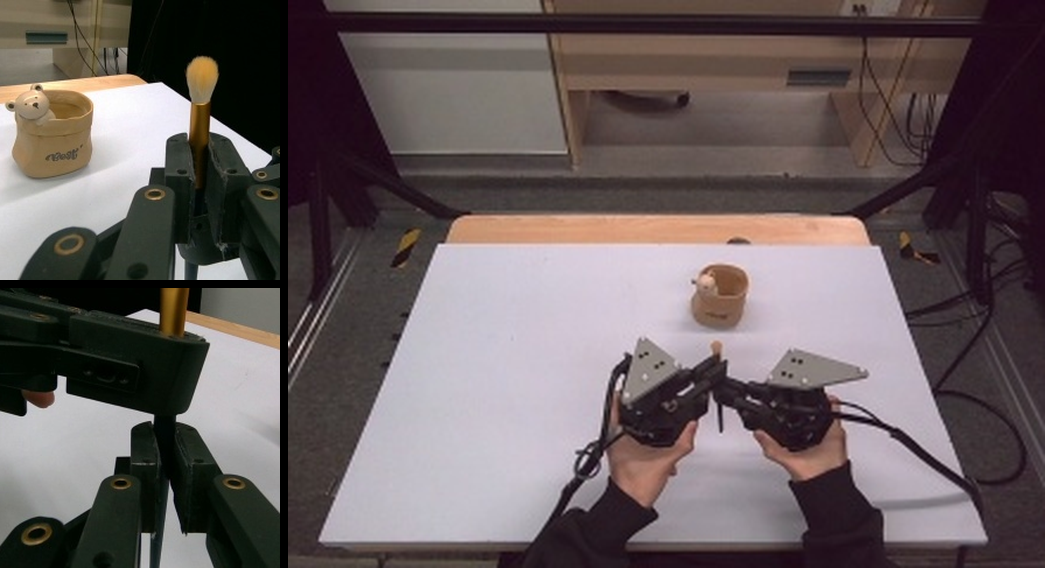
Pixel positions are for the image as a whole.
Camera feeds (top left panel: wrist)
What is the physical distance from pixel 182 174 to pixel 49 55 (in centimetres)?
238.5

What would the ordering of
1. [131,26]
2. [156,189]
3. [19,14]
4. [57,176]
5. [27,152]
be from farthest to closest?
[131,26], [19,14], [57,176], [27,152], [156,189]

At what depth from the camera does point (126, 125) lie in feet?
1.349

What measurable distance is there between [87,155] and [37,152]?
0.181ft

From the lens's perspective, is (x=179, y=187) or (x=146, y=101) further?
(x=146, y=101)

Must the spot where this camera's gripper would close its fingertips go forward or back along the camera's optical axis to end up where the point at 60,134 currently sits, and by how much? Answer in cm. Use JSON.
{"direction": "forward", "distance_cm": 15.5}

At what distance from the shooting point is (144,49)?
1441 mm

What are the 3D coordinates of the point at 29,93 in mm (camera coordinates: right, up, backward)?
(-98, 42, -241)

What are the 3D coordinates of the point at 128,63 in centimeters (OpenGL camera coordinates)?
(-6.5, 47.5, -159.2)

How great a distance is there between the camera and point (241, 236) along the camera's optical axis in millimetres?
76

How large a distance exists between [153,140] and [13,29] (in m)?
1.263

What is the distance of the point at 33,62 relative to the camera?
2055 millimetres

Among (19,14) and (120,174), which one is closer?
(120,174)

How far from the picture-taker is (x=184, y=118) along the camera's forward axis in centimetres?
46.2

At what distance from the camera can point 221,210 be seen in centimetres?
7.9

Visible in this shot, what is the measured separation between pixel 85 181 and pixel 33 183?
0.178 ft

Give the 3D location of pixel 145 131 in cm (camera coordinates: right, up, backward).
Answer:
(0.9, 1.4, -40.7)

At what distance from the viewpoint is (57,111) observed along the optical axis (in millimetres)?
320

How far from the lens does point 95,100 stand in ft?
1.512

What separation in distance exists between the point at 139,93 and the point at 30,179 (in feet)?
0.936

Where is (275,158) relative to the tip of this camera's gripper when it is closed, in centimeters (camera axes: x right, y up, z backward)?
(5.2, -0.3, -2.1)

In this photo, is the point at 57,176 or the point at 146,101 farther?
the point at 146,101

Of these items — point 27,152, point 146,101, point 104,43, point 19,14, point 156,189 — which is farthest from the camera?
point 104,43

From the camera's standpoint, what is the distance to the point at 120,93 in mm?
501

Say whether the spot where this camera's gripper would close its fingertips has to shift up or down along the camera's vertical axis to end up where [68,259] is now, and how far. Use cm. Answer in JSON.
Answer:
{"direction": "down", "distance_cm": 1.7}

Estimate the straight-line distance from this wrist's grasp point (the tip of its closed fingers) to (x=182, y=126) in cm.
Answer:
33.1

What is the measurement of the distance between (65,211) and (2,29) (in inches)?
52.81
